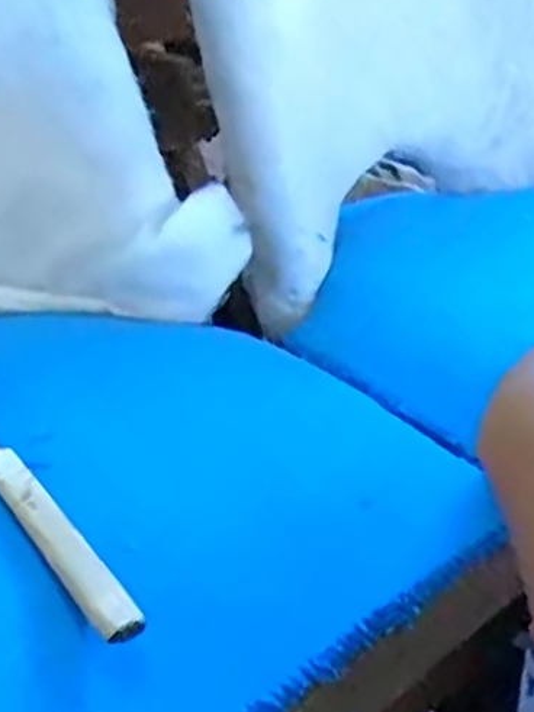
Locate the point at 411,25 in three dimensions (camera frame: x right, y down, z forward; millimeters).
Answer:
(145, -332, 846)

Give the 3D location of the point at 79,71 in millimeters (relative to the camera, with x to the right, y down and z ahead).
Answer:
(-170, -257, 763)

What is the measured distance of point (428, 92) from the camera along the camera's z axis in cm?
90.0

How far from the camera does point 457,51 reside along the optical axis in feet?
2.91

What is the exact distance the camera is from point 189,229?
68.7 centimetres

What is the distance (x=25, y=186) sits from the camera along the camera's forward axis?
2.763 feet

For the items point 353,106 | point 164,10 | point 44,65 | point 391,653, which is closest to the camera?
point 391,653

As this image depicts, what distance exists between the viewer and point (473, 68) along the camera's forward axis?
905mm

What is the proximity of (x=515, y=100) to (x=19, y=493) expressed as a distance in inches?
28.19

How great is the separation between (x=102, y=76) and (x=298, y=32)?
0.18m

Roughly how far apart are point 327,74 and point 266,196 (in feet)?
0.51

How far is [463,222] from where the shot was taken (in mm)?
859

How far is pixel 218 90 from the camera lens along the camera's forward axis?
0.73 meters

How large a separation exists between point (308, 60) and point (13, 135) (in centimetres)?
28.7

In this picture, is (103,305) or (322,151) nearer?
(103,305)

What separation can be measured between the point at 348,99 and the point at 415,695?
57.6 centimetres

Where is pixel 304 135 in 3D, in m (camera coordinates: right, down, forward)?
(0.037, -0.222, 0.858)

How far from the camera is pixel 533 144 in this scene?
96.8 cm

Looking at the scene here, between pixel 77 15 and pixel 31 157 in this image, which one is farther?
pixel 31 157

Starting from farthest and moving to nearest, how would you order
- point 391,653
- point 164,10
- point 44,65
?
point 164,10, point 44,65, point 391,653

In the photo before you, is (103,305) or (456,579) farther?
(103,305)

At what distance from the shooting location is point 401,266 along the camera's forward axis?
807mm

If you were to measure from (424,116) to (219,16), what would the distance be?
0.956 ft
